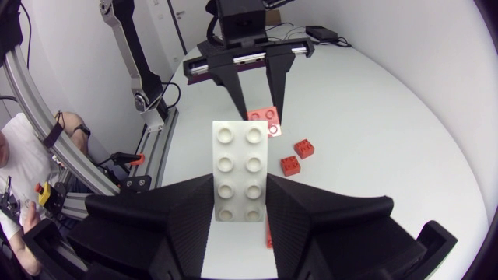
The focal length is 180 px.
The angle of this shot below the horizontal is 46°.
